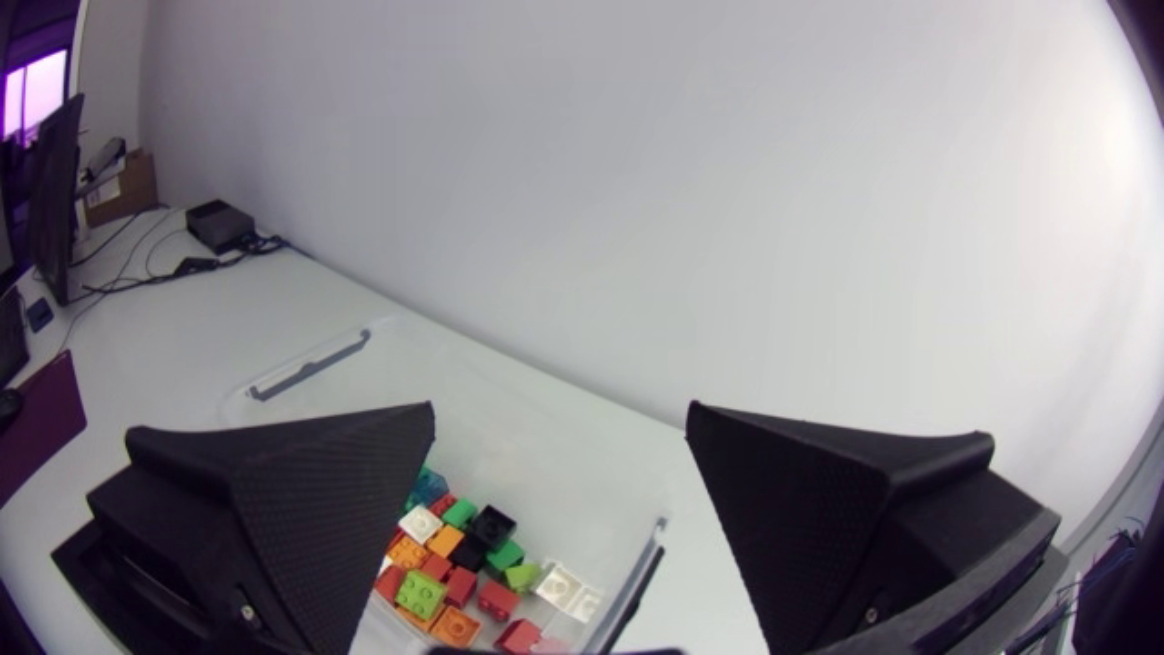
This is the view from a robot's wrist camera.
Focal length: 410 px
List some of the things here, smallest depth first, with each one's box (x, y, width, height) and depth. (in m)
green toy brick: [396, 569, 50, 51]; 0.247 m
red toy brick: [495, 619, 45, 34]; 0.248 m
orange toy brick: [431, 606, 51, 44]; 0.249 m
orange toy brick: [375, 566, 31, 38]; 0.256 m
red toy brick: [478, 580, 42, 42]; 0.270 m
red toy brick: [446, 568, 32, 42]; 0.277 m
red toy brick: [420, 553, 33, 29]; 0.285 m
clear plastic storage bin: [220, 315, 446, 338]; 0.290 m
green toy brick: [504, 564, 36, 31]; 0.291 m
orange toy brick: [389, 535, 40, 34]; 0.296 m
orange toy brick: [427, 526, 37, 33]; 0.308 m
green toy brick: [486, 539, 40, 40]; 0.310 m
green toy brick: [442, 499, 35, 32]; 0.341 m

